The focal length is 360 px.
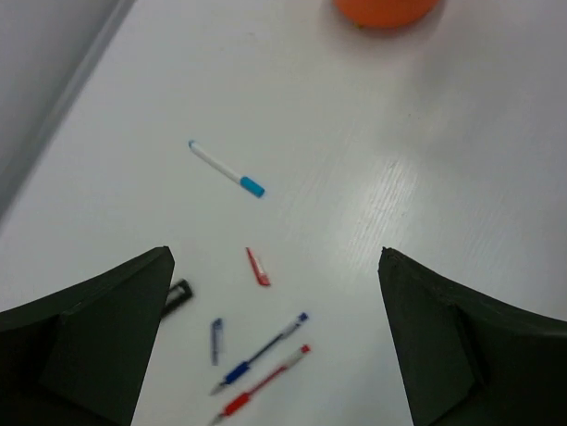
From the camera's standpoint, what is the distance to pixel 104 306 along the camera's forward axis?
9.8 centimetres

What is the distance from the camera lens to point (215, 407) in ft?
1.287

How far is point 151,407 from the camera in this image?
0.408 m

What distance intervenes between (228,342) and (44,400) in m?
0.347

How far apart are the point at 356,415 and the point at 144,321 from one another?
311mm

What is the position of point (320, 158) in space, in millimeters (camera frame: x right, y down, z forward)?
(44, -64, 431)

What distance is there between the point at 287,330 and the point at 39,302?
327 mm

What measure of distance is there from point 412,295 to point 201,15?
0.544 meters

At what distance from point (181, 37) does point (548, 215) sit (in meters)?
0.515

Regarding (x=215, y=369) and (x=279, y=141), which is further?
(x=279, y=141)

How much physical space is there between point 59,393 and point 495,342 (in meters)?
0.090

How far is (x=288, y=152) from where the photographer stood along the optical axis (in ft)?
1.451

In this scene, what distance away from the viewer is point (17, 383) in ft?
0.222

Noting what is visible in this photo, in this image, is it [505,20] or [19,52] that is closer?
[505,20]

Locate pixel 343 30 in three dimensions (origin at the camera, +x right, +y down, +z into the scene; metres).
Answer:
(0.078, -0.236, 0.464)

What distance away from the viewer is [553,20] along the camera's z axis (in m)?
0.403

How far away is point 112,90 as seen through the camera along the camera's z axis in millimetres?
530

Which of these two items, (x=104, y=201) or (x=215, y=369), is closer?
(x=215, y=369)

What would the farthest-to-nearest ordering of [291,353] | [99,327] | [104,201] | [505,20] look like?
1. [104,201]
2. [505,20]
3. [291,353]
4. [99,327]

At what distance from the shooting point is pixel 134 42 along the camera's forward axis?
1.778 feet

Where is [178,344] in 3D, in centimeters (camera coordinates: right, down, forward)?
(-12.1, 15.1, 41.9)

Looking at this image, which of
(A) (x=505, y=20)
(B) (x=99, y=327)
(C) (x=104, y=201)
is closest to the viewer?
(B) (x=99, y=327)

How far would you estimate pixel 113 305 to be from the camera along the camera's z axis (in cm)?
10.3
